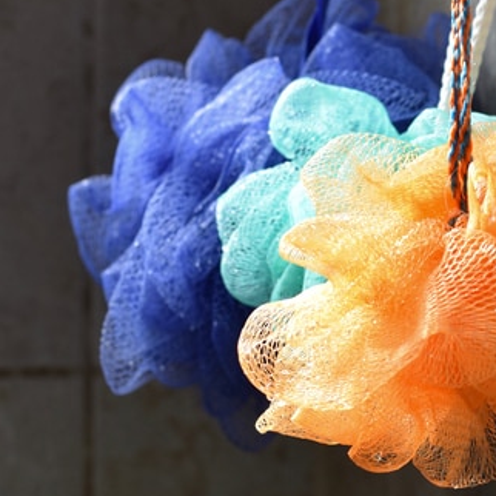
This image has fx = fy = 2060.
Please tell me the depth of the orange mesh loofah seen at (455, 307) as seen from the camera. 50.9 cm
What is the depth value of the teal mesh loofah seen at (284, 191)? 58.8 cm
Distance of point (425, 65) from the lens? 67.1 cm
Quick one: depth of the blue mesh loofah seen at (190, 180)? 64.6 cm
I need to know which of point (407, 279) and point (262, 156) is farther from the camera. point (262, 156)
